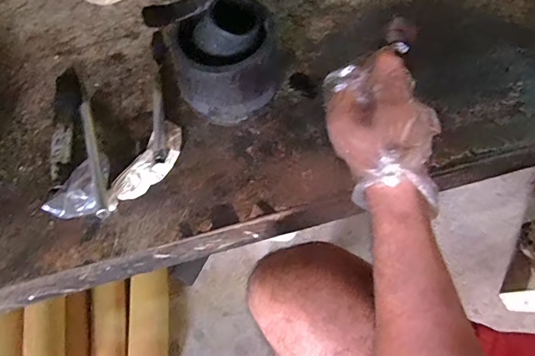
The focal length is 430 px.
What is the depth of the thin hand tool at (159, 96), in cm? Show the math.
Edges: (158, 31), (159, 162)
Actual size parallel to the image plane ≈ 15.4 cm
Apparent size = √((159 − 158)² + (162 − 31)²) = 131 px
Distance = focal length × actual size ÷ apparent size = 430 × 15.4 ÷ 131 = 50.5 cm
